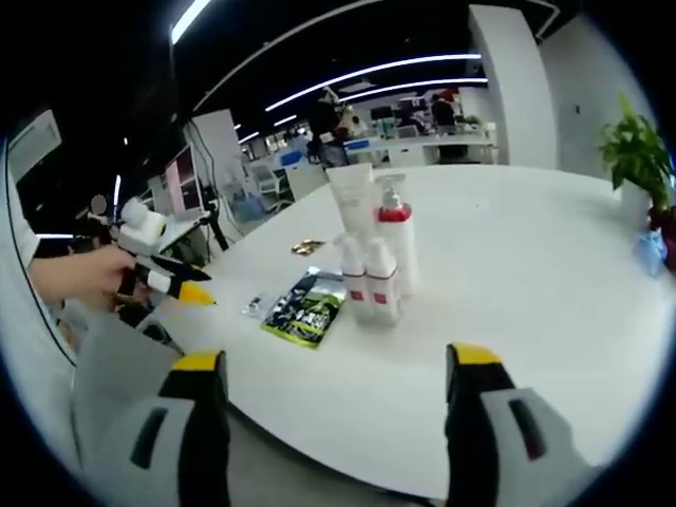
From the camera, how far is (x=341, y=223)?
0.59m

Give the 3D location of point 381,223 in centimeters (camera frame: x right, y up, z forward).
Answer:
(5.4, 3.4, 25.5)

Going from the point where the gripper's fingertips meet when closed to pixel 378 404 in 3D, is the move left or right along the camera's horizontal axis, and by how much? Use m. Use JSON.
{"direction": "right", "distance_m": 0.030}

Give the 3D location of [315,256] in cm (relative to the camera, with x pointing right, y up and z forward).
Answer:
(-4.5, -0.8, 47.3)

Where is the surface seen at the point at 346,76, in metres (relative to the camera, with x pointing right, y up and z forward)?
(0.230, 3.740, 3.627)

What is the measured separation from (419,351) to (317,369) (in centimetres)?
12.0

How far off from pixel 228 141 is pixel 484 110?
578.6 centimetres

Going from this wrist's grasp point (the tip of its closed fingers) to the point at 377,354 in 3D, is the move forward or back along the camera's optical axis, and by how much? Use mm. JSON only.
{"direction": "forward", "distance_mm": 104}

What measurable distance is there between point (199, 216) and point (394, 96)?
537.3 cm

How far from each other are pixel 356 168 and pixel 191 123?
16.270 feet

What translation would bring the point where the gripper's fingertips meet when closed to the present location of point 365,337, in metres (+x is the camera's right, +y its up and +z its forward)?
(0.026, -0.050, 0.131)

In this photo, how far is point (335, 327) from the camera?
285mm

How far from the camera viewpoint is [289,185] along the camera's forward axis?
10.672ft

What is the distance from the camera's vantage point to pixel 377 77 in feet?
13.08

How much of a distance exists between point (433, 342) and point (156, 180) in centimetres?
534.3

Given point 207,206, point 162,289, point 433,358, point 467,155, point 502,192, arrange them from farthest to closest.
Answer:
point 467,155
point 207,206
point 502,192
point 162,289
point 433,358

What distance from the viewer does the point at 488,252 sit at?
32.1 centimetres

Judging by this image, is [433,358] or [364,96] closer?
[433,358]

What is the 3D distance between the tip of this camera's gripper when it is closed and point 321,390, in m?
0.13

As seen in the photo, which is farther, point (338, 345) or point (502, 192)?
point (502, 192)

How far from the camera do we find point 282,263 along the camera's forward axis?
1.581ft

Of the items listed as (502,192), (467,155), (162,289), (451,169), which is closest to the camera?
(162,289)

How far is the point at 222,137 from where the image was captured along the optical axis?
12.598ft

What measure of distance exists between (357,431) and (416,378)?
0.08m

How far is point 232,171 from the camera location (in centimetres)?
395.1

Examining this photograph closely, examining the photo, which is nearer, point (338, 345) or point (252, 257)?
point (338, 345)

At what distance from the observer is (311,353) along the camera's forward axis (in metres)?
0.26
